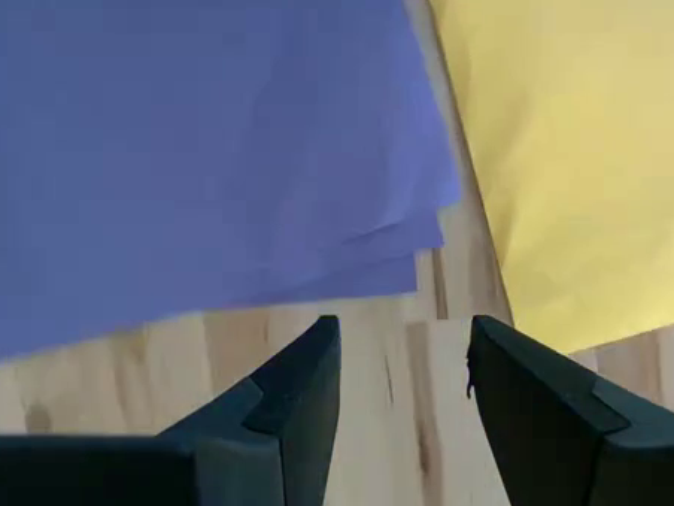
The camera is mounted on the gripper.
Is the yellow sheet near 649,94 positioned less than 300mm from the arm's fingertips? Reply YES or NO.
YES

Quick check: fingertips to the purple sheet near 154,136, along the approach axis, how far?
About 0.123m, forward only.

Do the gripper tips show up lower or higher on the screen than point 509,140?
The gripper tips are lower in the photo.

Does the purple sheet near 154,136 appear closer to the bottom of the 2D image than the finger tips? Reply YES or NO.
NO.

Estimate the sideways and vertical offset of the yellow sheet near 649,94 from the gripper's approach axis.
Go 0.118m to the right and 0.047m up.

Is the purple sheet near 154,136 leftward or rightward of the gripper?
I'm going with left.

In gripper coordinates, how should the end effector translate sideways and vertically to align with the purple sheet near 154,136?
It's 0.105m to the left and 0.030m up in the gripper's frame.

